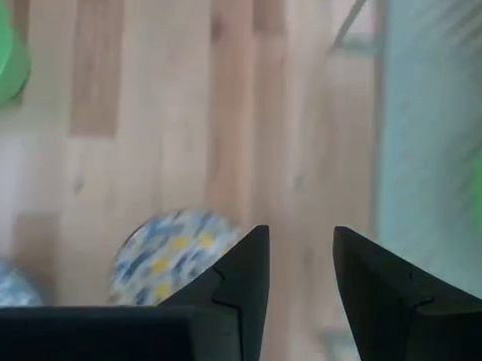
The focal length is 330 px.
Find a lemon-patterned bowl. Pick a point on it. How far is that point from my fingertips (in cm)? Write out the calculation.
Where the fingertips would meet: at (302, 239), depth ≈ 10.9 cm
Lemon-patterned bowl: at (179, 244), depth ≈ 30.1 cm
Ahead = object depth - fingertip depth = 30.1 - 10.9 = 19.2 cm
Right of the fingertips ≈ -9.5 cm
Down from the fingertips ≈ 3.7 cm
Total distance = sqrt(ahead^2 + right^2 + down^2) = sqrt(19.2^2 + (-9.5)^2 + 3.7^2) = 21.7 cm
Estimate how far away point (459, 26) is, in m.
0.214
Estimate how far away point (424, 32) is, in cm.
21.1
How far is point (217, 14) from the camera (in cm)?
33.9
